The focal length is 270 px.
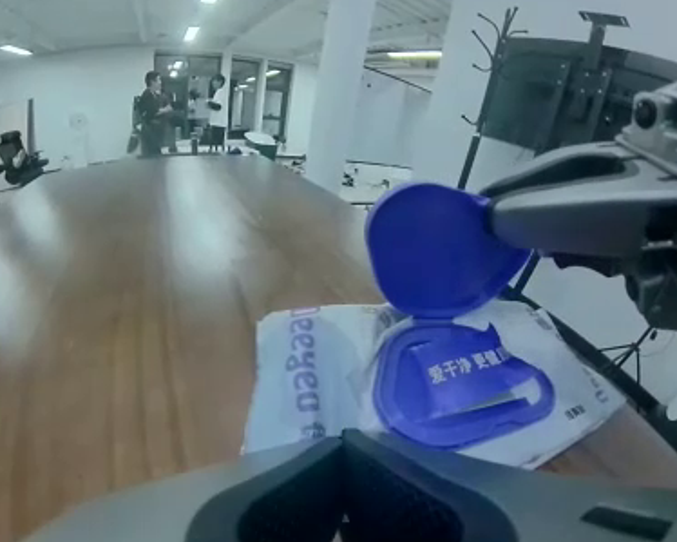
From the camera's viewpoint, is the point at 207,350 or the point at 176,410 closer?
the point at 176,410

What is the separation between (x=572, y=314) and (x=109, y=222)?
211.8cm

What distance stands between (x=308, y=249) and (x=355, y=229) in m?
0.092

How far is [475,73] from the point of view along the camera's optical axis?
1736 mm

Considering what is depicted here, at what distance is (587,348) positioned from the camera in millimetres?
1322

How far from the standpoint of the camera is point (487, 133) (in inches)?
60.72

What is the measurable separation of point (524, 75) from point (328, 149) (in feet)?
4.483

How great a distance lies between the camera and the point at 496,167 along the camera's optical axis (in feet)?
5.758

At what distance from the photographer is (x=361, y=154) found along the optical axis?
104.77 inches

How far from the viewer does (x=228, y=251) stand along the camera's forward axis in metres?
0.238

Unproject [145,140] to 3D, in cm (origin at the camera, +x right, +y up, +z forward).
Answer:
(-298.4, 210.8, 361.0)

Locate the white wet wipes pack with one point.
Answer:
[299,383]

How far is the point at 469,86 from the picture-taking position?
70.70 inches

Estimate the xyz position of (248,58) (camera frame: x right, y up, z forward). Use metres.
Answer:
(-1.912, 4.641, 5.083)

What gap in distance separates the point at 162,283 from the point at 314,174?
202.3 centimetres

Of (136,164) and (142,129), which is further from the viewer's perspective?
(142,129)

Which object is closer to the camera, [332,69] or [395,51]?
[332,69]

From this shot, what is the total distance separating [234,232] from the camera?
0.271 metres
